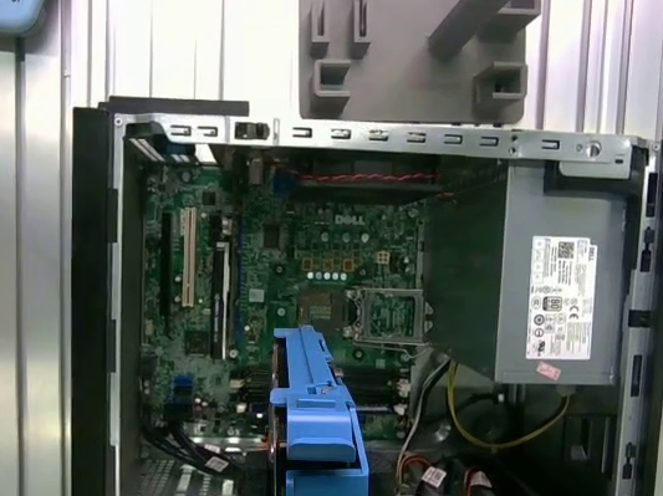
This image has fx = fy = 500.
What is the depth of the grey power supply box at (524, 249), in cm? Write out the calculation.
Real size ≈ 13.7 cm
Edges: (523, 383), (526, 165)
Size in pixels = √((526 - 523)² + (383 - 165)²) = 218 px
Depth = focal length × real size / size in pixels = 500 × 13.7 / 218 = 31.4 cm
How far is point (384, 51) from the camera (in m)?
0.443
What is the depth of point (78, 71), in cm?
44.2
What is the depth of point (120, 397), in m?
0.291
